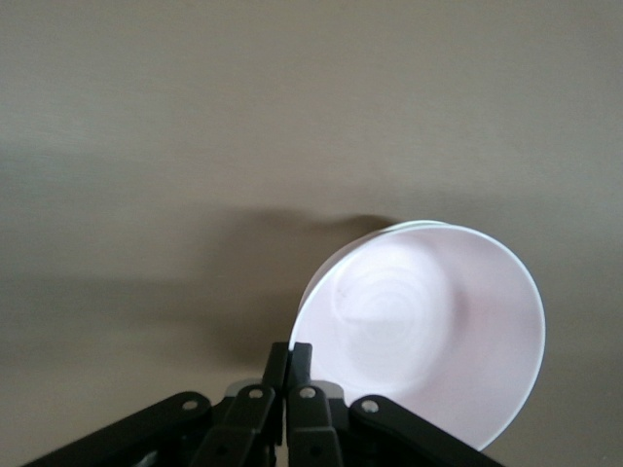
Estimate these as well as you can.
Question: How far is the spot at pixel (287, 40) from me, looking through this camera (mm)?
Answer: 238 millimeters.

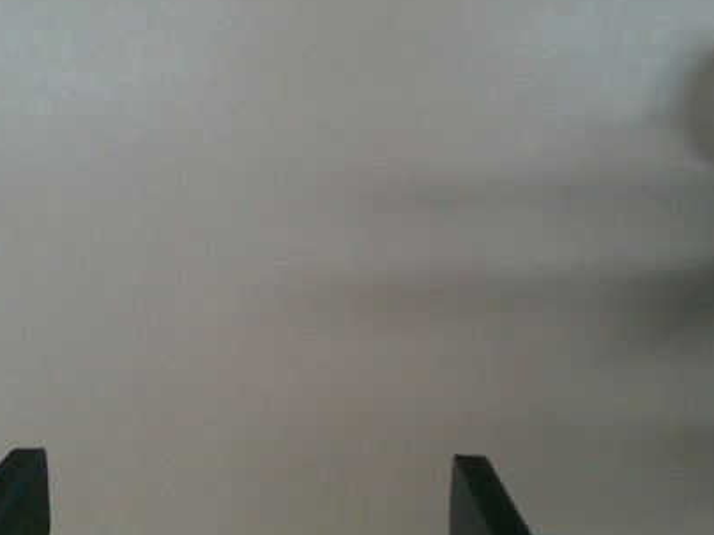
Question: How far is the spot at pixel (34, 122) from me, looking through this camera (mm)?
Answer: 566 millimeters.

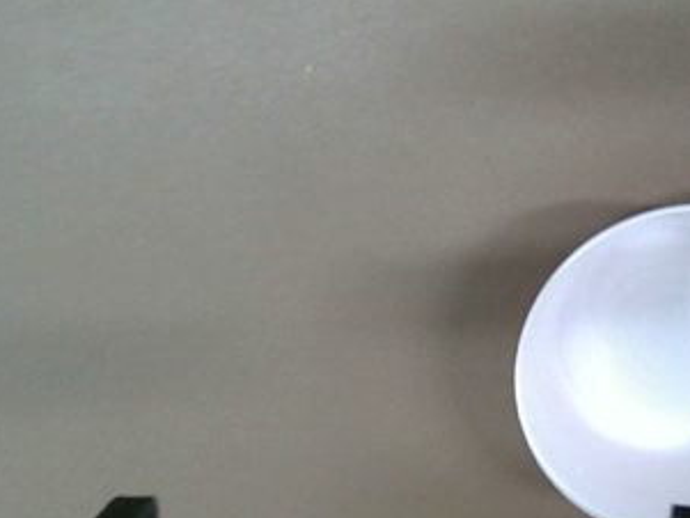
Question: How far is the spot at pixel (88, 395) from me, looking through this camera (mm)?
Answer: 363 millimeters.

